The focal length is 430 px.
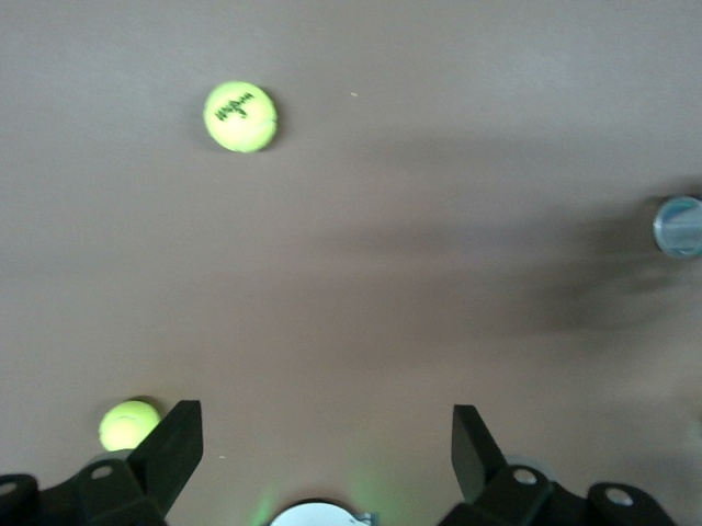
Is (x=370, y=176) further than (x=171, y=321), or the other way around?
(x=171, y=321)

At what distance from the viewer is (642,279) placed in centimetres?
58.8

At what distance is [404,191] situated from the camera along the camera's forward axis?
1.672ft

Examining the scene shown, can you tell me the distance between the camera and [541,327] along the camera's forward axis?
597mm

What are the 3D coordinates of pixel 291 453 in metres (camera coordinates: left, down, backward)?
(0.094, 0.275, -0.627)

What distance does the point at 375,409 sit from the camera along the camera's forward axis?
615 millimetres

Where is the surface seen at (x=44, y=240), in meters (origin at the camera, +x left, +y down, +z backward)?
(0.357, -0.031, -0.486)

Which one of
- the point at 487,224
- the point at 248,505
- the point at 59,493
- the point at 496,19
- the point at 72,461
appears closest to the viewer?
the point at 59,493

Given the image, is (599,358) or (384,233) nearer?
(384,233)

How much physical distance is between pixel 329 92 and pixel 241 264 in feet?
0.74

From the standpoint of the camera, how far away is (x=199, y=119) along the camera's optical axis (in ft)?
1.51

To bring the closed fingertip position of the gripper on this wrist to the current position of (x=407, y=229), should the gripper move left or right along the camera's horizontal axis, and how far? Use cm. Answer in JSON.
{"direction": "right", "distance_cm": 7.6}

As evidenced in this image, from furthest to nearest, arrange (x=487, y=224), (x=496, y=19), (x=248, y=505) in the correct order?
(x=248, y=505)
(x=487, y=224)
(x=496, y=19)

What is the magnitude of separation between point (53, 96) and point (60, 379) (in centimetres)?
34.8

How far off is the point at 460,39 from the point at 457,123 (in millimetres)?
87

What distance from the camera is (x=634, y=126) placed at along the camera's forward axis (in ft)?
1.68

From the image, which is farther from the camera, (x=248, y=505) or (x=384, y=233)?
(x=248, y=505)

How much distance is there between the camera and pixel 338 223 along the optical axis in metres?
0.52

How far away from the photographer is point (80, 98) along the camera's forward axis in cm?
44.0

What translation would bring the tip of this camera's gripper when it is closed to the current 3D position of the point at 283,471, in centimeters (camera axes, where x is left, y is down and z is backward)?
(9.7, 24.5, -47.3)

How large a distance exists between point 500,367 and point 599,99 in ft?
1.22

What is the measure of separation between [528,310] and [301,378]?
1.072 ft

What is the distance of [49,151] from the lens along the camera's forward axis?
0.46 meters

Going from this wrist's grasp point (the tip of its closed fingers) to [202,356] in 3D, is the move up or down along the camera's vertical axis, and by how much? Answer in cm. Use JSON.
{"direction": "down", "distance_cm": 5.5}

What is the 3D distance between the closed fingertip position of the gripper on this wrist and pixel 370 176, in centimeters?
37.7

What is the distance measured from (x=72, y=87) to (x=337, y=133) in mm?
278

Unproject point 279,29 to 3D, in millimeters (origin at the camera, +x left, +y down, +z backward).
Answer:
(78, -248, -438)
